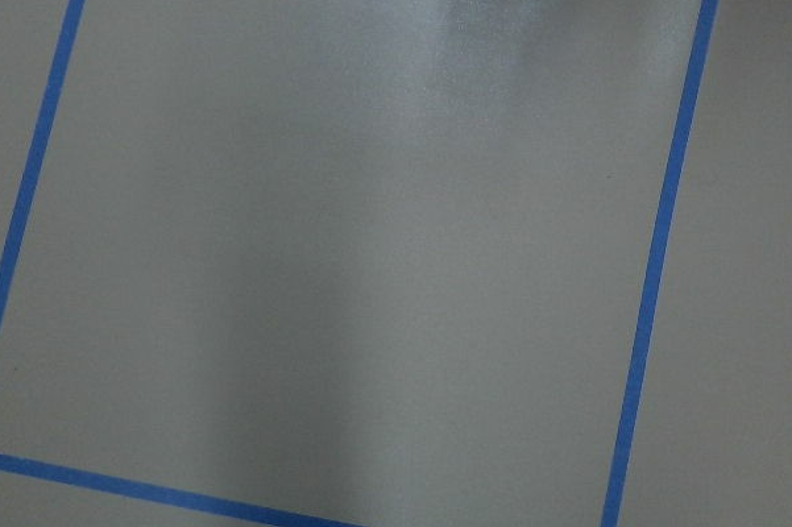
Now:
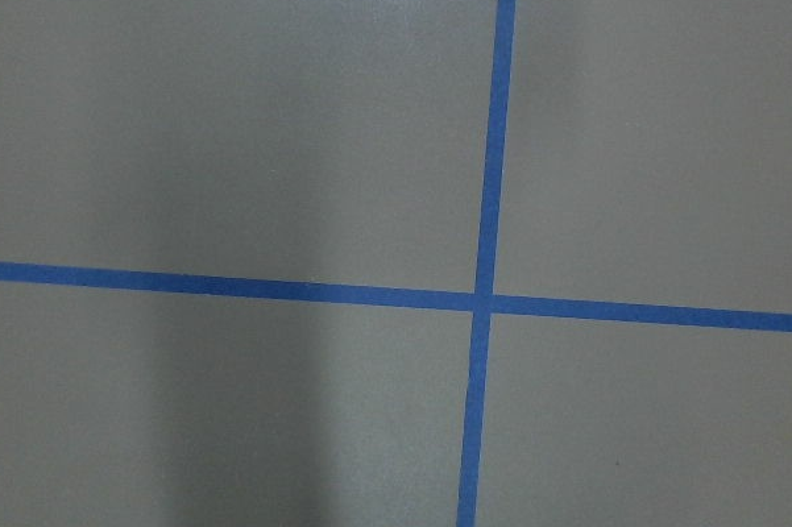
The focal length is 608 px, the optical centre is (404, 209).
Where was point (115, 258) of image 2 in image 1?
[284, 499]
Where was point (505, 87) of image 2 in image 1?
[636, 391]
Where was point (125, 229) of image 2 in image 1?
[297, 475]
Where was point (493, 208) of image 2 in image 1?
[615, 496]
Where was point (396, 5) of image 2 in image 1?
[551, 310]
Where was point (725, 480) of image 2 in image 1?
out of view
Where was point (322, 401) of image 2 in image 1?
out of view
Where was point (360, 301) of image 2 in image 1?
out of view
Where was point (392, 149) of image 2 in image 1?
[534, 433]
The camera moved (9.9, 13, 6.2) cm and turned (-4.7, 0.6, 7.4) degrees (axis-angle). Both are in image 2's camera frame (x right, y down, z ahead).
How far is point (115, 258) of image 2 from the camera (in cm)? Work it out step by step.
In image 1: (284, 499)
Lens distortion: small
Without the rotation = (284, 499) rotated by (4.7, -0.6, -7.4) degrees = (316, 453)
Shift in x = 316 - 115 = 201 px
Pixels from centre = 316 - 404 = -88 px
Depth = (focal length * move right - pixels from centre * move ahead) / shift = (608 * 9.9 - (-88) * 6.2) / 201 = (6019.2 - (-545.6)) / 201 = 6564.8 / 201 = 32.7 cm
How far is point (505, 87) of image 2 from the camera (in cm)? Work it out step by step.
In image 1: (636, 391)
Lens distortion: small
Without the rotation = (636, 391) rotated by (4.7, -0.6, -7.4) degrees = (642, 307)
Shift in y = 307 - 87 = 220 px
Pixels from centre = 307 - 209 = 98 px
Depth = (focal length * move down - pixels from centre * move ahead) / shift = (608 * 13 - 98 * 6.2) / 220 = (7904 - 607.6) / 220 = 7296.4 / 220 = 33.2 cm
